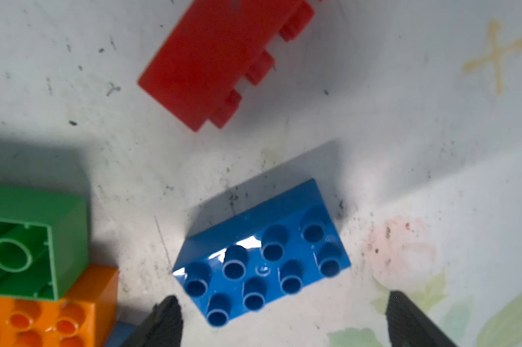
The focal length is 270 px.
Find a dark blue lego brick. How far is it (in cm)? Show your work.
Pixel: (248, 262)
Edge pixels: (184, 289), (333, 223)
Size in pixels = √((333 − 184)² + (289 − 223)²) = 163 px
True size ≈ 6.2 cm
Distance from the camera = focal length × true size ÷ size in pixels = 270 × 6.2 ÷ 163 = 10.3 cm
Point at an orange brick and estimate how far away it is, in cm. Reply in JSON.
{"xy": [59, 331], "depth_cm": 10.2}
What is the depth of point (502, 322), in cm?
14.8
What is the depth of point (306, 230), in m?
0.101
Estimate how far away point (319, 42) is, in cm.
9.9
